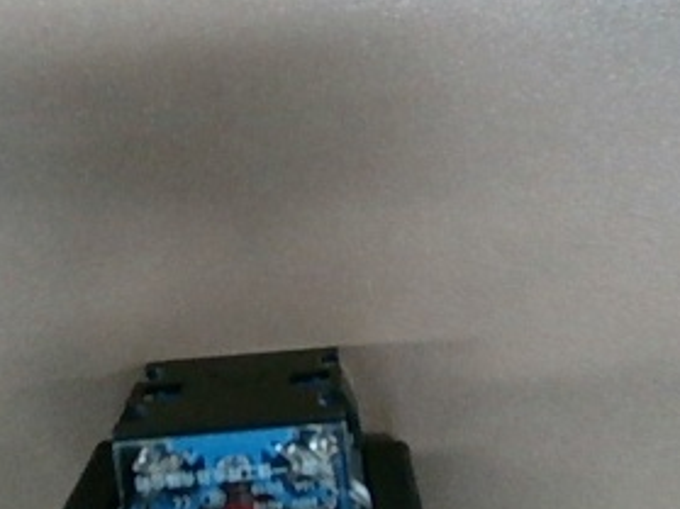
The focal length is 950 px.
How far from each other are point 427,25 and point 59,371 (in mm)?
80

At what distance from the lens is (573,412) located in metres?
0.156

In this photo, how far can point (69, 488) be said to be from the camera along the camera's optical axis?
160mm

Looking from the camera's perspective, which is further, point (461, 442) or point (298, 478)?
point (461, 442)

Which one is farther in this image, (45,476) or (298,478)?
(45,476)

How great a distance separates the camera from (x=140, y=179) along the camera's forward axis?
145 millimetres

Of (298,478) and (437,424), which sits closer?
(298,478)

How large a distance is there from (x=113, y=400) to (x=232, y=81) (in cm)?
5.6

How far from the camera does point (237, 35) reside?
0.139 meters

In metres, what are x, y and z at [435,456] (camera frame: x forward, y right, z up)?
(0.158, 0.015, -0.032)

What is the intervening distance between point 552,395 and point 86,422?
75mm

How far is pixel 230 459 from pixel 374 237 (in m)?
0.041

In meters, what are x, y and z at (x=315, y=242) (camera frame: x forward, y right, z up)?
(0.148, -0.004, 0.002)

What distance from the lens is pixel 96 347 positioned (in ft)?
0.501

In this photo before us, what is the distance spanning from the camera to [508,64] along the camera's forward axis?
0.141 meters

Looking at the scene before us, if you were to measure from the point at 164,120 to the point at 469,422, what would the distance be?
0.225 feet

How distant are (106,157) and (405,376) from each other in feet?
0.193

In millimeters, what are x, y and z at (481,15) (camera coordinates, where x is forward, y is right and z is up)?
(139, 21, 36)

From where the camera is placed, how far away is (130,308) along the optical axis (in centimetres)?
15.1

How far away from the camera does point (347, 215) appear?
14.7cm

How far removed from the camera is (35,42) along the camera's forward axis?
0.139 meters
